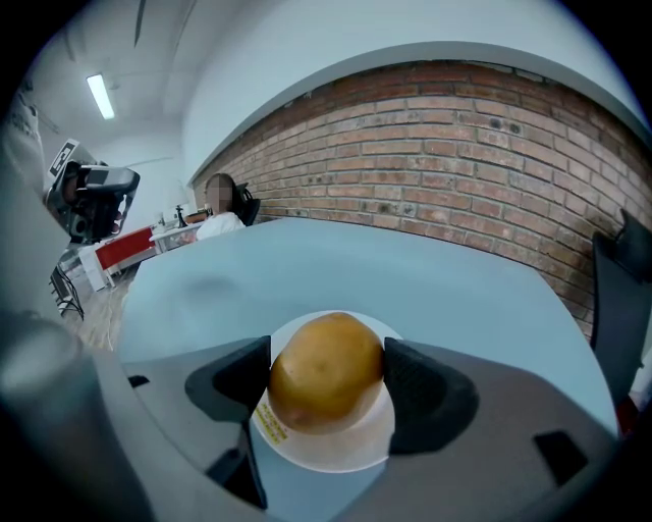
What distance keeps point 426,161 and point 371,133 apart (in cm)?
24.5

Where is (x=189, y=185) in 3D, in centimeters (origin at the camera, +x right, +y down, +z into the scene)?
(-288.3, -168.9, 246.0)

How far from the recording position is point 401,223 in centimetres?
56.3

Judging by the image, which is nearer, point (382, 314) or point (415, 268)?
point (382, 314)

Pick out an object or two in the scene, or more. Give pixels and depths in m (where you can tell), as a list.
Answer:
- brick wall [458, 154]
- white plate [336, 454]
- tan potato [326, 372]: 0.063 m

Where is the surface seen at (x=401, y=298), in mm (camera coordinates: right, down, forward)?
(126, 56, 232)

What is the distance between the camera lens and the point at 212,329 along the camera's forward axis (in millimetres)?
174

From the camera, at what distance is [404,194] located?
51.5cm

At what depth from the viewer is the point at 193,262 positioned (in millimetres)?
373

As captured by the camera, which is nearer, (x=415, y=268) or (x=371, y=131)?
(x=415, y=268)

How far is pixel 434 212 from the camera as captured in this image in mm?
472

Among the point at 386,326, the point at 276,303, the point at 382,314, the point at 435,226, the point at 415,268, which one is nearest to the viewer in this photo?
the point at 386,326

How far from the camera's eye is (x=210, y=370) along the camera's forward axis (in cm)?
4.1

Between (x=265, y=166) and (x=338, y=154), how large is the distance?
0.608 m

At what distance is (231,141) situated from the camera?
3.340ft

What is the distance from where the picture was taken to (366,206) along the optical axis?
2.068 feet

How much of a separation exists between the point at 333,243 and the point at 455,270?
34.0 cm

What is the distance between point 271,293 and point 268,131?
1116 mm
